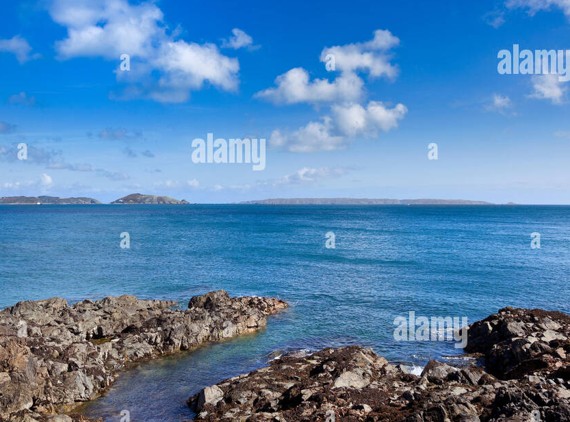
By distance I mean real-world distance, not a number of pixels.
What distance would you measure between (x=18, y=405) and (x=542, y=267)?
60.9 m

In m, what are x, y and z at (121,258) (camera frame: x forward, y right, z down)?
(64.47, -24.56, 7.06)

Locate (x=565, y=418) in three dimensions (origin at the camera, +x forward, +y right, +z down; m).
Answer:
(14.34, 7.90, 5.90)

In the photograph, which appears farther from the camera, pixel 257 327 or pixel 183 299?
pixel 183 299

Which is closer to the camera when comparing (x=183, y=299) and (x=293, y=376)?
(x=293, y=376)

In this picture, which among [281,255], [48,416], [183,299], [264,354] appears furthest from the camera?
[281,255]

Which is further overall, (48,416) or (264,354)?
(264,354)

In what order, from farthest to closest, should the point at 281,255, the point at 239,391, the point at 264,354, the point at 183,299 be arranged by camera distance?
the point at 281,255 > the point at 183,299 > the point at 264,354 > the point at 239,391

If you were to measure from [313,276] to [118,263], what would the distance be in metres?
27.0

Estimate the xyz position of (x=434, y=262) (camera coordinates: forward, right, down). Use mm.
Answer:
(63828, 19646, 6857)

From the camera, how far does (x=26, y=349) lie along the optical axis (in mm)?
21656

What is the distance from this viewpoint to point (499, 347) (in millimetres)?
26547

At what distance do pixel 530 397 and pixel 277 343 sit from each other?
55.9 feet

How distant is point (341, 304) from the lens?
40559mm

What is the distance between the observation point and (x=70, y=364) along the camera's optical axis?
21.9 m

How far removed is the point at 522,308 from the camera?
38.7m

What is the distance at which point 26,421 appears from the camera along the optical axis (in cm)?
1621

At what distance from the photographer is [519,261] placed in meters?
65.5

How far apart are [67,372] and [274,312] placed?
19.2m

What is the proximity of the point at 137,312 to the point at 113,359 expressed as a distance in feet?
27.4

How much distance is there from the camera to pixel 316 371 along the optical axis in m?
22.9

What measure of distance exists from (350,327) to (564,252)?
58032mm

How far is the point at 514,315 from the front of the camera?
32.7 m
